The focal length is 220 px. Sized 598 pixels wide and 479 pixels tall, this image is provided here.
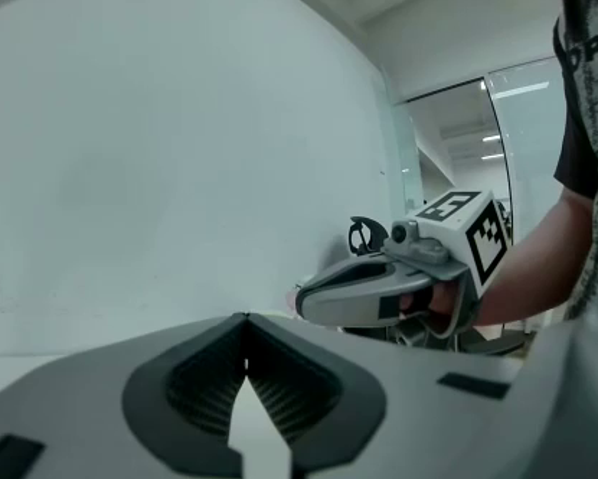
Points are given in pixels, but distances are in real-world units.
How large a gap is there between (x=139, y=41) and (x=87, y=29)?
6.57 inches

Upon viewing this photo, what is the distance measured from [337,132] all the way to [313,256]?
26.56 inches

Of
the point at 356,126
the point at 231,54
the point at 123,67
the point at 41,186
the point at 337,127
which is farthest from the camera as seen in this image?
the point at 356,126

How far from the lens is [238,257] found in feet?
2.238

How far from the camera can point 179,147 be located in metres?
0.510

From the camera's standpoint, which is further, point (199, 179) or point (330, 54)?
point (330, 54)

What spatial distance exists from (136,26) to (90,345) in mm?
946

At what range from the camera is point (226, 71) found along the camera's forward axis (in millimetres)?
600

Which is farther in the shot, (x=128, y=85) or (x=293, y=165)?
(x=293, y=165)

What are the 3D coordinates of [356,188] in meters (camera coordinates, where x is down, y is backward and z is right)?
(-0.281, -1.232, 0.332)

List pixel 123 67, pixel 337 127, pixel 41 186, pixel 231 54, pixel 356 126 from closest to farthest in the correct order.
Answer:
pixel 41 186 → pixel 123 67 → pixel 231 54 → pixel 337 127 → pixel 356 126

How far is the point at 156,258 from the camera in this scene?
0.491 m

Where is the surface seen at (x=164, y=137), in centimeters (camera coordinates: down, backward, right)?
(-27.8, -47.6, -36.1)

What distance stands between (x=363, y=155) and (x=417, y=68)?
168.6 centimetres

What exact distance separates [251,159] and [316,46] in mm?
935

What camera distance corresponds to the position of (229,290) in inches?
26.15

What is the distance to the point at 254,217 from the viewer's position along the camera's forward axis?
0.720m

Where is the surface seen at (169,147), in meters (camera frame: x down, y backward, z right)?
(-0.250, -0.488, -0.350)

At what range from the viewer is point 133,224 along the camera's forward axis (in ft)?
1.445

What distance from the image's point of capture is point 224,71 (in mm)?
590

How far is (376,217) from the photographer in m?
1.431

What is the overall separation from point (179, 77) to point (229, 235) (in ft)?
1.754

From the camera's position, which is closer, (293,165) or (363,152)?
(293,165)
